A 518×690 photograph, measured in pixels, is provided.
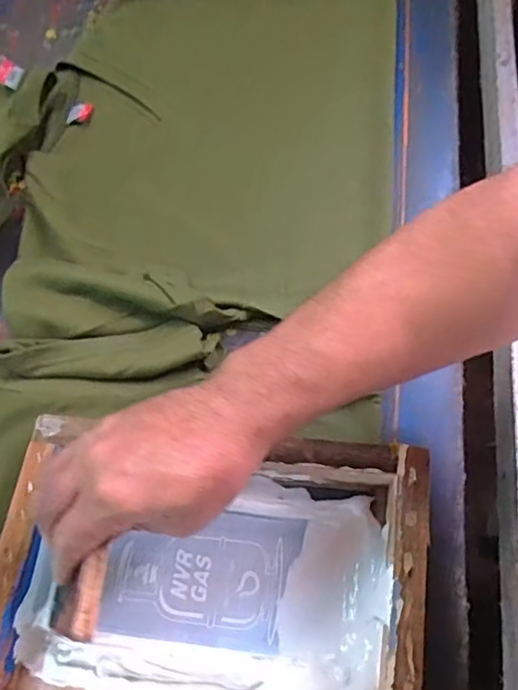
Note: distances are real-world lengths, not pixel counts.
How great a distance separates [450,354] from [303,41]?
50.7 centimetres

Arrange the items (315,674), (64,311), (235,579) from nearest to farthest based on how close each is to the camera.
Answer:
(315,674) → (235,579) → (64,311)

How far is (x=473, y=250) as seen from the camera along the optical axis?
0.325 m

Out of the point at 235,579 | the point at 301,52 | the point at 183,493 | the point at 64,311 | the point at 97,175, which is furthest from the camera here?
the point at 301,52

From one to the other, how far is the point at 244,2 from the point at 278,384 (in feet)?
1.926

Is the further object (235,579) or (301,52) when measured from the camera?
(301,52)

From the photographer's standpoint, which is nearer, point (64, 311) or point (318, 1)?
point (64, 311)

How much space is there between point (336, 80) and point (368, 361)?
1.541ft

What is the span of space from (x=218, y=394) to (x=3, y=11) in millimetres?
660

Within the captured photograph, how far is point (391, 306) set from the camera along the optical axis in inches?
13.20

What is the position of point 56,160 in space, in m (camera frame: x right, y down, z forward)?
(-0.211, -0.189, 0.634)

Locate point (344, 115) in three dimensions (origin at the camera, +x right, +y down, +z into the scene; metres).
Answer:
(0.099, -0.257, 0.681)

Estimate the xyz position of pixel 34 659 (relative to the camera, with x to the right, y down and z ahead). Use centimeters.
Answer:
(-16.5, 23.4, 41.8)

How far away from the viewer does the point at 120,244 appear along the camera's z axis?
0.579 meters

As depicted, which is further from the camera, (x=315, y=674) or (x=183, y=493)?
(x=315, y=674)

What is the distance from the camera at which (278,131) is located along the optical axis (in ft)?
2.210

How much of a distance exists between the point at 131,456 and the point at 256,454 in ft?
0.234

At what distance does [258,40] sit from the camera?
2.343ft

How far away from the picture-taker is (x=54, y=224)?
0.587m

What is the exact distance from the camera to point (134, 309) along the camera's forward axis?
0.523m

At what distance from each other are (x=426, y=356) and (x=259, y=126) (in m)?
0.420

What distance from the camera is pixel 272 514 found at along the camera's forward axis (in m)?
0.455

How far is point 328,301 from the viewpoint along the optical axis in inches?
13.70
